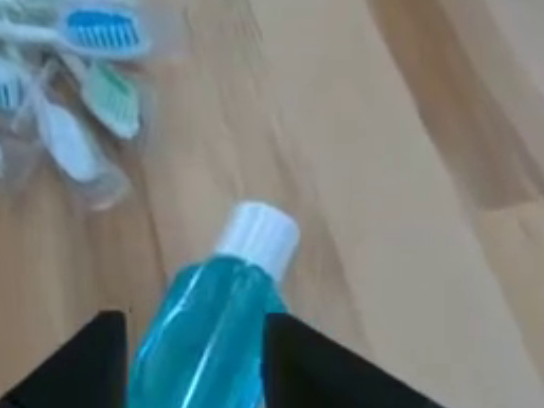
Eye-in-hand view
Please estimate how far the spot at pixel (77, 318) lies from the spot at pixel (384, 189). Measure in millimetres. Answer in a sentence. The distance from the spot at pixel (77, 318) to the spot at pixel (384, 189) is 108 millimeters.
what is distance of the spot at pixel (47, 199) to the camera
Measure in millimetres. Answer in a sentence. Along the camera's viewing axis, the spot at pixel (47, 199) is 223 millimeters out.
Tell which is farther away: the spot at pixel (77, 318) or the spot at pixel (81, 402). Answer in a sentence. Ranking the spot at pixel (77, 318) and the spot at pixel (81, 402) by depth, the farther comes out as the spot at pixel (77, 318).
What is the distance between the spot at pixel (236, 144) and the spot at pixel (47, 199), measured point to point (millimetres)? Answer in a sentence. The straight-line distance between the spot at pixel (236, 144) and the spot at pixel (47, 199) is 67 millimeters.
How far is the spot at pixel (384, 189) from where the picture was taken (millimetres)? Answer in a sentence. The spot at pixel (384, 189) has a depth from the camera of 237 millimeters.
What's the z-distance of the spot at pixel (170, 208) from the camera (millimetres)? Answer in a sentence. Measured from the camera, the spot at pixel (170, 208) is 226 millimeters away.
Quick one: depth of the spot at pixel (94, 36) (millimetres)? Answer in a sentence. The spot at pixel (94, 36) has a depth from the camera of 227 millimeters.
